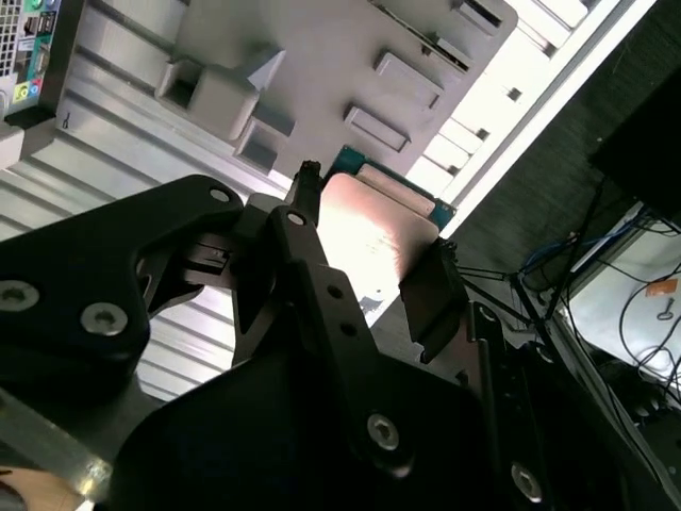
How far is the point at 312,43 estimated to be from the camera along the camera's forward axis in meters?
0.325

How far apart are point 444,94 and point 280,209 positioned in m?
0.269

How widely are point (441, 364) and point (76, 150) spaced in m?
0.400

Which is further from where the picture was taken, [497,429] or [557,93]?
[557,93]

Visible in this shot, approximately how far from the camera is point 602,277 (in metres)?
1.290

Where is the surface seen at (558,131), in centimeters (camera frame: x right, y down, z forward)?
(62.1, -34.6, 118.6)

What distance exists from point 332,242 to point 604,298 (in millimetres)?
1470

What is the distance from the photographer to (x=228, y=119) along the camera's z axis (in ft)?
0.722

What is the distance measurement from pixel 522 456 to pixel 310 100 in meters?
0.326

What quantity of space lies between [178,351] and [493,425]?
50.4cm

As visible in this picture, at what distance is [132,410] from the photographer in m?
0.063

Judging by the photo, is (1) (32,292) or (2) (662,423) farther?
(2) (662,423)

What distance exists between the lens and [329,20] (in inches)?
12.48

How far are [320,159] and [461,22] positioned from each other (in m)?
0.153

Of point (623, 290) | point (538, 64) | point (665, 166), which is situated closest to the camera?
point (538, 64)

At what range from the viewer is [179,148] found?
0.381 meters

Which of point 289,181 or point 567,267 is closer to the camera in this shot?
point 289,181

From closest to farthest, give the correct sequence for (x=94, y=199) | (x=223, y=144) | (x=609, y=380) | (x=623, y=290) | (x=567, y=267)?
(x=223, y=144) → (x=94, y=199) → (x=567, y=267) → (x=623, y=290) → (x=609, y=380)

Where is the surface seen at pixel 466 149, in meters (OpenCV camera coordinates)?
(0.113, -0.092, 0.374)

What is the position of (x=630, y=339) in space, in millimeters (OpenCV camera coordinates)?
(998, 292, 1428)

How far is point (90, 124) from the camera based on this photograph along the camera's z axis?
371mm

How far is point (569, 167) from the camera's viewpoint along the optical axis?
1.243m

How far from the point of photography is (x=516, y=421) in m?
0.078
